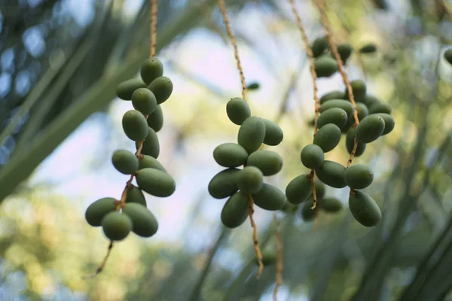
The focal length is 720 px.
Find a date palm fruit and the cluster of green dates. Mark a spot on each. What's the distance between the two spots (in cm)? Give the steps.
Date palm fruit: at (155, 182), depth ~ 41.5 cm
Cluster of green dates: at (136, 163), depth ~ 41.7 cm
Difference in the image plane ~ 1.6 cm
Depth difference = 41.7 - 41.5 = 0.2 cm
Distance = sqrt(difference in the image plane**2 + depth difference**2) = sqrt(1.6**2 + 0.2**2) = 1.6 cm
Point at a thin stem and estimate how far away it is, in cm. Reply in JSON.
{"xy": [255, 236], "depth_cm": 44.3}
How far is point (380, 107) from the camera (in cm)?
53.3
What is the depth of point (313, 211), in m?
0.558
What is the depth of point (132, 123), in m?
0.422
